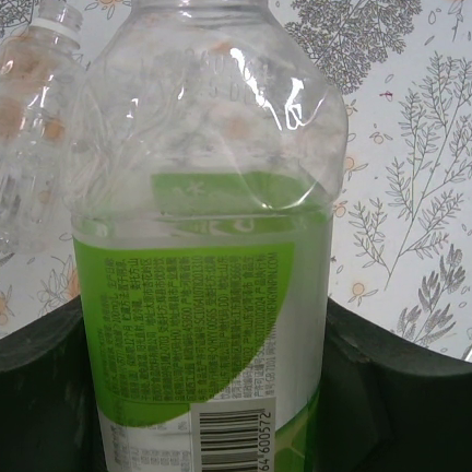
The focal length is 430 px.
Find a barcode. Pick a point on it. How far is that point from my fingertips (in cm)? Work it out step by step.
Where the fingertips would meet: pixel (208, 278), depth ≈ 14.9 cm
Barcode: pixel (234, 439), depth ≈ 8.5 cm
Forward = object depth − fingertip depth = 8.5 − 14.9 = -6.4 cm
Right of the fingertips ≈ 0.5 cm
Down from the fingertips ≈ 2.4 cm
Straight-line distance = √(forward² + right² + down²) = √((-6.4)² + 0.5² + 2.4²) = 6.9 cm
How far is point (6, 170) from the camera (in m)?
0.316
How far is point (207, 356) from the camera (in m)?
0.080
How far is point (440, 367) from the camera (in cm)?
6.5
